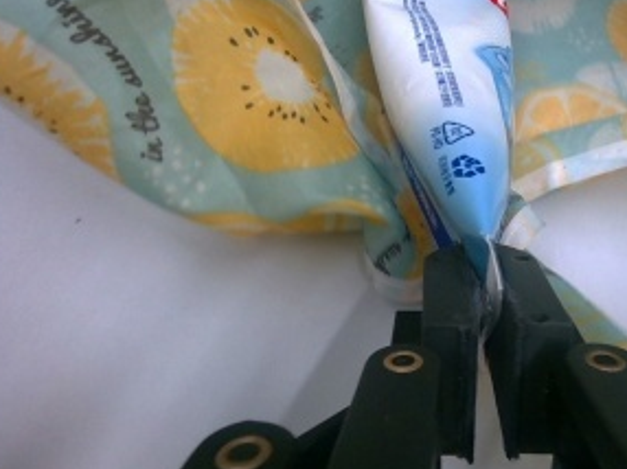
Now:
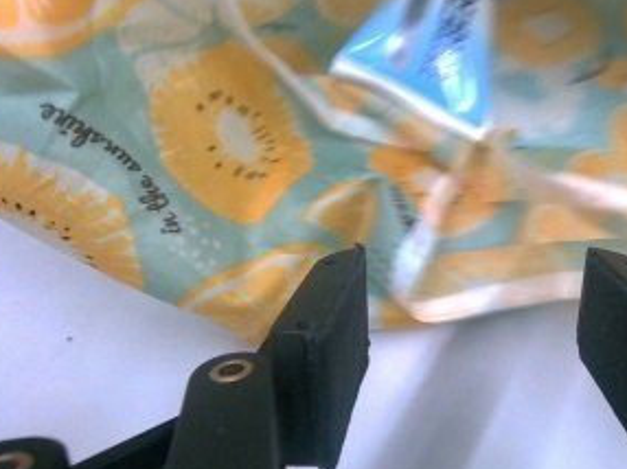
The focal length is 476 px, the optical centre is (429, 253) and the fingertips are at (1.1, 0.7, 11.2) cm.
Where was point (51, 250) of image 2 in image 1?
[43, 139]
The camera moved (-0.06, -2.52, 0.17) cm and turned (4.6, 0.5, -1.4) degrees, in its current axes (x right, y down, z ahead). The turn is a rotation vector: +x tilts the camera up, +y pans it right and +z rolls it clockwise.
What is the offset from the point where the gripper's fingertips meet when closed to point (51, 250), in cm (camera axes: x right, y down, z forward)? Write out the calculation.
Match in image 1: (43, 139)
Lens distortion: small
Without the rotation = (43, 139) rotated by (-4.6, -0.5, 1.4) degrees = (45, 169)
Parallax in y = 169 - 250 = -81 px
Pixels from centre = 169 - 253 = -84 px
Depth = (focal length * move down - pixels from centre * move ahead) / parallax = (476 * (-2.52) - (-84) * 0.17) / (-81) = (-1199.52 - (-14.28)) / (-81) = -1185.24 / (-81) = 14.6 cm
Right of the camera = (x - centre x) * depth / focal length = (51 - 429) * 14.6 / 476 = -11.6 cm
Down from the camera = (y - centre y) * depth / focal length = (250 - 253) * 14.6 / 476 = -0.1 cm
From the fingertips = (right, down, depth) - fingertips = (-11.6, -0.1, 14.6) - (1.1, 0.7, 11.2) = (-12.7, -0.8, 3.4) cm
Is that point where the fingertips would close? no
